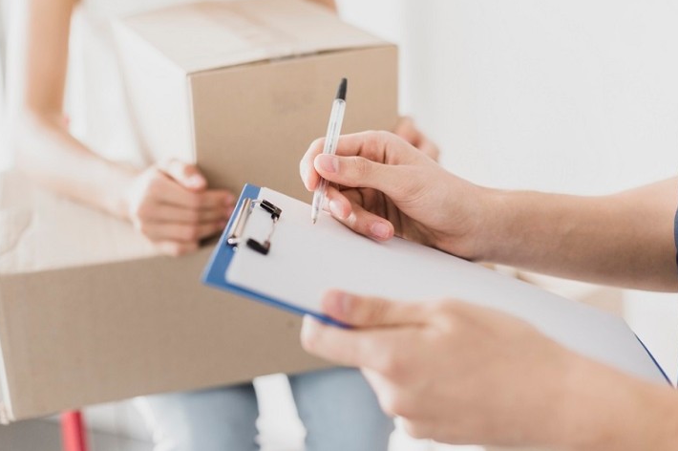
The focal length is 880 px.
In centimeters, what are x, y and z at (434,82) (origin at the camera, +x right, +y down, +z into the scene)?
(16, -24, 149)

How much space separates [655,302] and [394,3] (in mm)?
696

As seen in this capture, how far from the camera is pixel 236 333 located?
1012 mm

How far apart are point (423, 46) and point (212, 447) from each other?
786mm

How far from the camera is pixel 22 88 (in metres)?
1.10

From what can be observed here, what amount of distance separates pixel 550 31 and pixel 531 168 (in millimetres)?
202

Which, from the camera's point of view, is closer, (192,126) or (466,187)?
(466,187)

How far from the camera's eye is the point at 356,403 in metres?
1.05

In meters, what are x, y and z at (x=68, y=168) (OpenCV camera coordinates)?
(-0.32, -0.07, 1.06)

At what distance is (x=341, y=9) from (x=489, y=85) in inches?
15.8

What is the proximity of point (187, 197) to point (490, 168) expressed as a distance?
1.90ft

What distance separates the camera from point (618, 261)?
822mm

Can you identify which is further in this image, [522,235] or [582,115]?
[582,115]

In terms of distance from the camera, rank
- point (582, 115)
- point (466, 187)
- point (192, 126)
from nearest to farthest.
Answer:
point (466, 187) < point (192, 126) < point (582, 115)

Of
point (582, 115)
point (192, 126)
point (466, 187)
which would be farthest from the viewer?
point (582, 115)

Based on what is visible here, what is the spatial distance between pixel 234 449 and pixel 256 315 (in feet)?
0.57

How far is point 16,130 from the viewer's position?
1.09 meters

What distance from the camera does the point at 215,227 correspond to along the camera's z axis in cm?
100

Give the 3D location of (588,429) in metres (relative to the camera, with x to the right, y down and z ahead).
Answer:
(0.14, 0.12, 0.50)

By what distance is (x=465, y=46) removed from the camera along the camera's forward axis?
54.2 inches

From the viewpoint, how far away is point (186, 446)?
103 cm

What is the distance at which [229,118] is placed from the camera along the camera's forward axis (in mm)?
937
